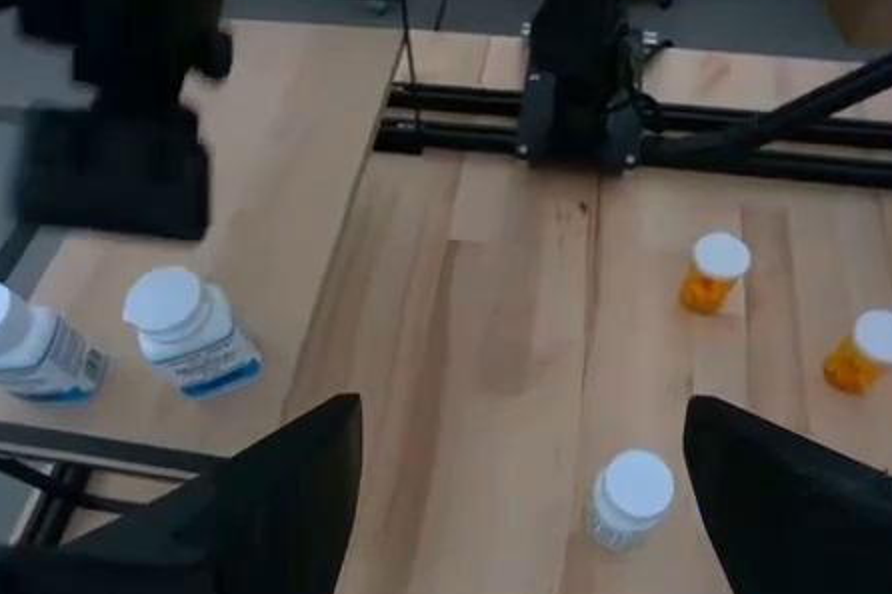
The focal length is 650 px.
whats the distance gripper tips -> the white-capped medicine bottle at pixel (x=13, y=341)
A rough figure will do.
Answer:
approximately 34 centimeters
Along the gripper's pointing direction, would the white bottle at pixel (x=635, y=489) lie beyond a 60 centimeters advance? Answer yes or no.
Answer:
no
how far to strafe and how far to raise or lower to aim at the white bottle at pixel (x=635, y=489)
A rough figure will do.
Answer:
right 9 centimeters / down 19 centimeters
